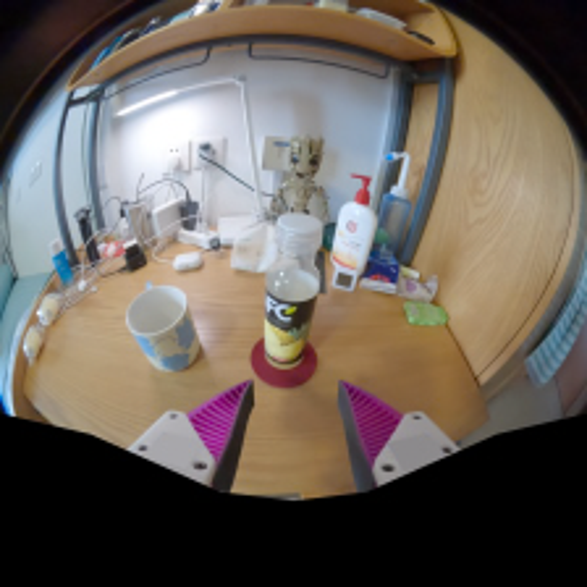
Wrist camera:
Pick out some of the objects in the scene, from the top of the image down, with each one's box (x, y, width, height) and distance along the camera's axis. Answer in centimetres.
1. groot figurine: [270, 136, 60, 87]; 43.3 cm
2. blue spray bottle: [375, 152, 36, 107]; 42.1 cm
3. white lotion pump bottle: [330, 176, 47, 115]; 37.6 cm
4. clear plastic bottle: [265, 212, 57, 157]; 19.8 cm
5. white power strip: [178, 228, 42, 21]; 48.0 cm
6. blue tissue pack: [359, 257, 42, 37]; 42.5 cm
7. blue and white mug: [126, 286, 73, 86]; 27.0 cm
8. green soap bar: [404, 301, 44, 24]; 35.8 cm
9. red round coaster: [252, 338, 65, 50]; 26.6 cm

